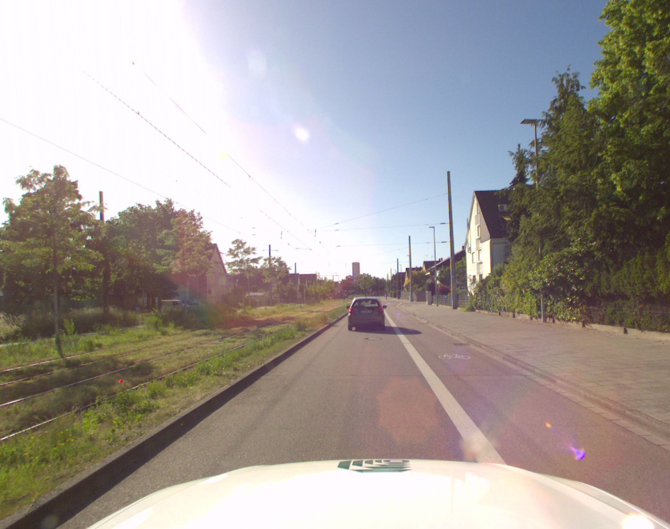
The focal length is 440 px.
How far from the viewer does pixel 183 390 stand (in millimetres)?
6966

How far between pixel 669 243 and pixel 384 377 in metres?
7.89

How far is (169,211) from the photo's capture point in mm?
38223

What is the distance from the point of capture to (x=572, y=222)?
584 inches

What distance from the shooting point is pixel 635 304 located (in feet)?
38.8

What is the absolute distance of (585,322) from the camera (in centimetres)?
1468

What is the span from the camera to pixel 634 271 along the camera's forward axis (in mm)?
11155

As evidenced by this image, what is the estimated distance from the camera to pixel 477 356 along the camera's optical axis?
34.5ft

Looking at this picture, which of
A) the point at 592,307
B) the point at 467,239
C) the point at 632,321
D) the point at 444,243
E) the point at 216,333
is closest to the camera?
the point at 632,321

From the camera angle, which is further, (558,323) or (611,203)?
(558,323)

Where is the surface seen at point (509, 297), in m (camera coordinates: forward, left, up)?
(23.24, -9.62, -1.81)

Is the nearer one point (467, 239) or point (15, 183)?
point (15, 183)

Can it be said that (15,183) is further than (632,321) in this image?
Yes

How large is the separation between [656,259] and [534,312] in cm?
912

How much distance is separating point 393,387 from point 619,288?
29.8 ft

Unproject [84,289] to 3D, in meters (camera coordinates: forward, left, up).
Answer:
(37.96, 20.58, -2.18)

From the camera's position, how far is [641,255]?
10954 millimetres

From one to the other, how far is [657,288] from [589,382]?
18.6 ft

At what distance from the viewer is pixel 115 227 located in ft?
116

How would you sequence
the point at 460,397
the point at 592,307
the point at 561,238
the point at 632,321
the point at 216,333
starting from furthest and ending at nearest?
the point at 216,333 > the point at 561,238 > the point at 592,307 > the point at 632,321 > the point at 460,397

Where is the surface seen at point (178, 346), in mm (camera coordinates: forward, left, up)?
(13904, 4813, -2548)

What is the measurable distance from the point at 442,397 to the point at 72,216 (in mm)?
14969

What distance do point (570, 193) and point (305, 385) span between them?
10227mm
